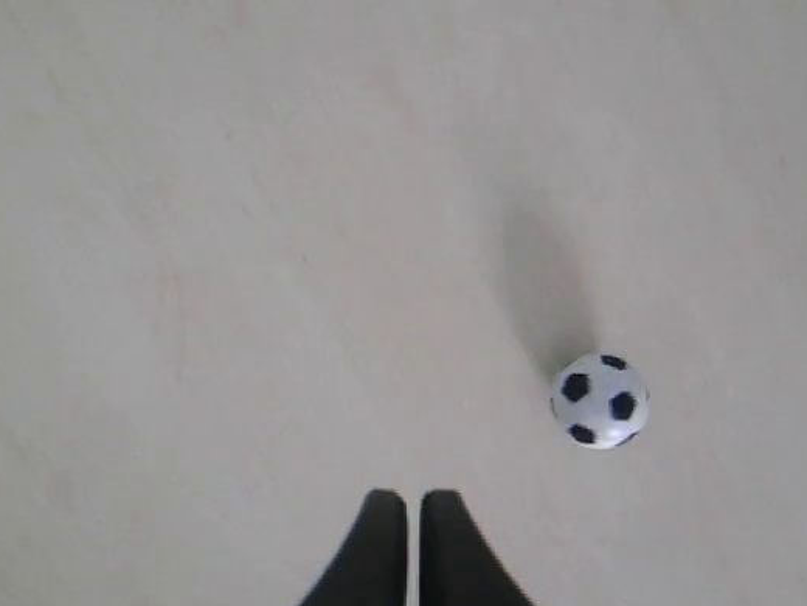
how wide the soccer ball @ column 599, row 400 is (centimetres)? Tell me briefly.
The soccer ball @ column 599, row 400 is roughly 3.5 cm across.
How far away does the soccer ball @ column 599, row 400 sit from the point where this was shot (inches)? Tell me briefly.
The soccer ball @ column 599, row 400 has a depth from the camera of 11.1 in.
